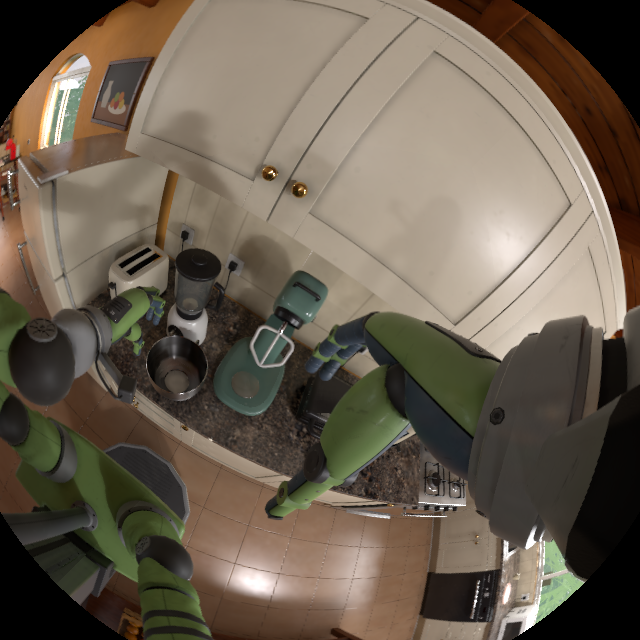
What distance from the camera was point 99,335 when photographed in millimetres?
159

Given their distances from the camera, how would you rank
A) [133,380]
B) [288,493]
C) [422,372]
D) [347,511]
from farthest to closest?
1. [347,511]
2. [133,380]
3. [288,493]
4. [422,372]

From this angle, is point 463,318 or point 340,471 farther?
point 463,318

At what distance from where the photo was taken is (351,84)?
0.824 ft

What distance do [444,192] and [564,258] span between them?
389 millimetres

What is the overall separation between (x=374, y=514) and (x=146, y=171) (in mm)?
2541

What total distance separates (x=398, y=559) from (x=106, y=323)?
2.68 metres

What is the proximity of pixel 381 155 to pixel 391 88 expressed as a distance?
151 millimetres

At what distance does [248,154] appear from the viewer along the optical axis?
38.1 cm

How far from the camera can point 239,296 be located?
1.05 m

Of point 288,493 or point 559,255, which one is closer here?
point 288,493

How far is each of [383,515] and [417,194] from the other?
2127 mm

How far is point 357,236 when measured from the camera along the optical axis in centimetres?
45.4

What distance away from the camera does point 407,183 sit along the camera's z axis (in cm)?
36.1

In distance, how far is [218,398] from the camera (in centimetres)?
72.5

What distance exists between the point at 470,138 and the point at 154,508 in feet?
3.57

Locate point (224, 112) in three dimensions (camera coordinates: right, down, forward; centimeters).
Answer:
(-21.5, -46.7, 31.8)

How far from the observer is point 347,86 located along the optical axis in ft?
0.84

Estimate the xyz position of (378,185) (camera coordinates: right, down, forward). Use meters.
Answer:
(0.115, -0.265, 0.378)

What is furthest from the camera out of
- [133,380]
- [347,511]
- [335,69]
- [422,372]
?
[347,511]

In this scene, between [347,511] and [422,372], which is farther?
[347,511]

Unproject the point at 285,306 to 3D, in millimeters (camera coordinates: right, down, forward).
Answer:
(-88, -35, 571)

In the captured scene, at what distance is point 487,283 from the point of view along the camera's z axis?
17.01 inches
